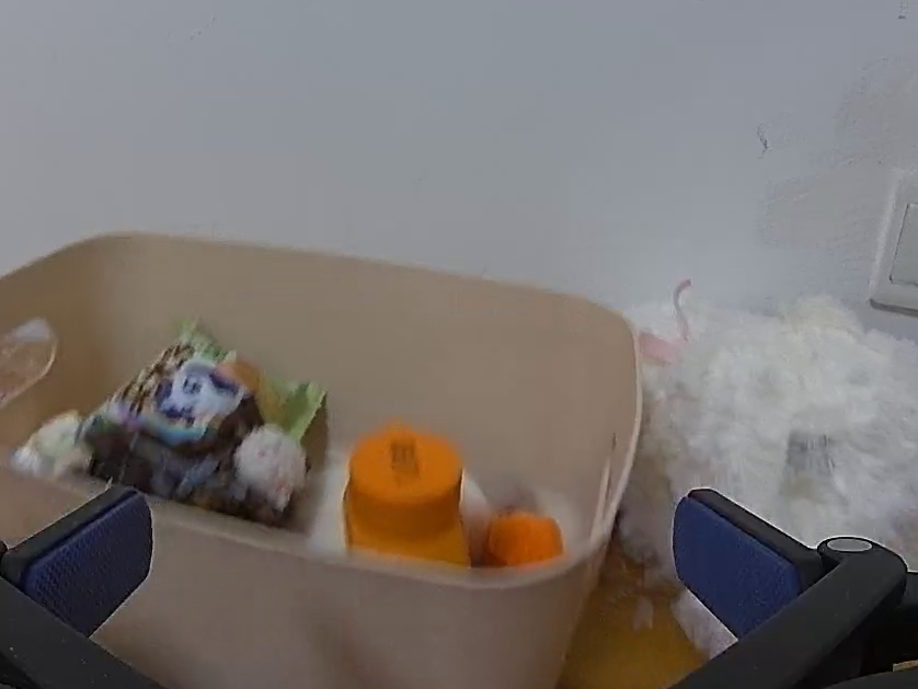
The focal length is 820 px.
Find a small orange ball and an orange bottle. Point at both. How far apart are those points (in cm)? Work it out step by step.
Small orange ball: pixel (524, 538), depth ≈ 30.9 cm
Orange bottle: pixel (405, 486), depth ≈ 24.5 cm
Gap across the image ≈ 5.7 cm
Depth gap = 30.9 - 24.5 = 6.4 cm
Total distance = √(gap across the image² + depth gap²) = √(5.7² + 6.4²) = 8.6 cm
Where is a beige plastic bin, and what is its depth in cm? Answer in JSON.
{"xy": [387, 590], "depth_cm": 20.3}
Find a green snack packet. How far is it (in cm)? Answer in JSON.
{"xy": [197, 401], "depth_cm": 36.0}
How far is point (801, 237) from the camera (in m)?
0.445
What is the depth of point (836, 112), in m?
0.414
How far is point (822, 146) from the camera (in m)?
0.423
